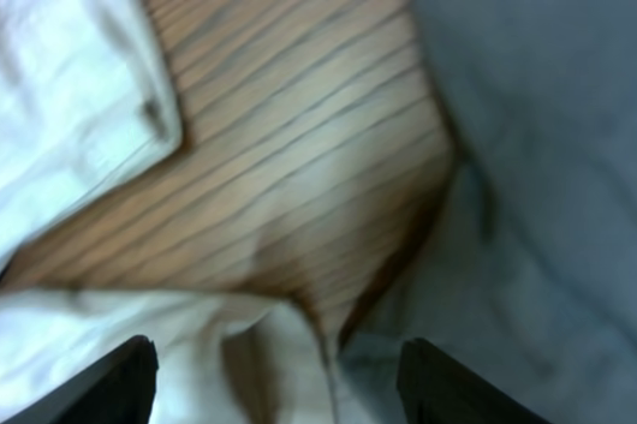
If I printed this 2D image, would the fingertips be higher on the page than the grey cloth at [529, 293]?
No.
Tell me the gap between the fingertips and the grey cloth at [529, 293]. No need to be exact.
Distance is 82 mm.
